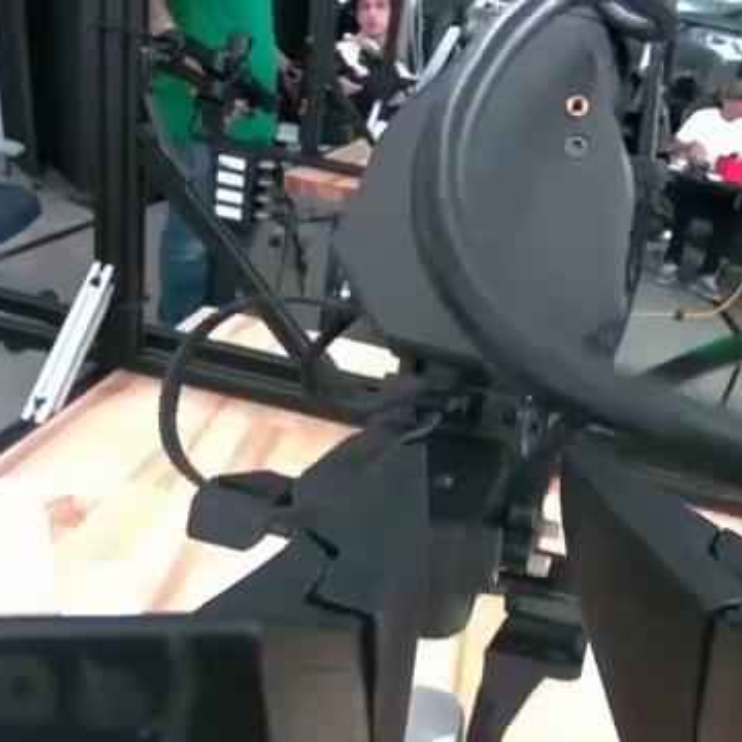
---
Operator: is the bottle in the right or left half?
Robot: left
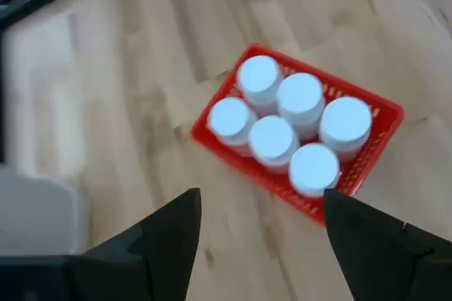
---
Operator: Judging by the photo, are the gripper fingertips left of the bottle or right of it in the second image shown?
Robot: left
